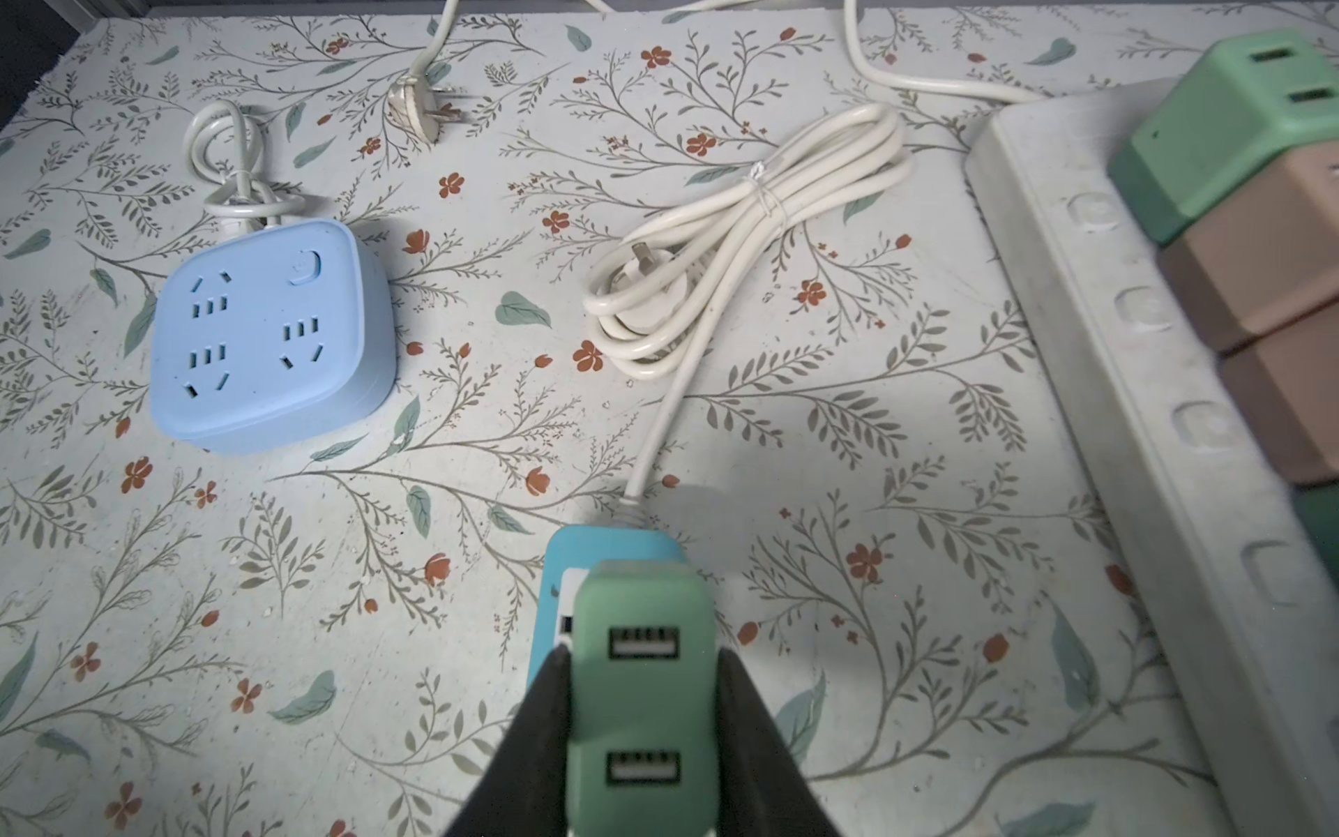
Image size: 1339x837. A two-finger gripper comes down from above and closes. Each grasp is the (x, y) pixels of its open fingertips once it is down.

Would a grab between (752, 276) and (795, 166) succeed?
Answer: No

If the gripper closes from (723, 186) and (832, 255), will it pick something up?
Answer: Yes

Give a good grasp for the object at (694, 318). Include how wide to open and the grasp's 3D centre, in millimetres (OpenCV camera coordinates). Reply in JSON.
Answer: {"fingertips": [[616, 235], [770, 312]], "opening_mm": 85, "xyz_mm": [21, -60, 222]}

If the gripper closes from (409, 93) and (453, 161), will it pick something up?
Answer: Yes

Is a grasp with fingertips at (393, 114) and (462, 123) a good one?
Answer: Yes

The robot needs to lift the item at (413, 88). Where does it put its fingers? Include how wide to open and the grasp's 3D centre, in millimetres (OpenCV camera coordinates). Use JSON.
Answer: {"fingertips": [[388, 126], [455, 124]], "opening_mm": 45, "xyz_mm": [-136, -161, 286]}

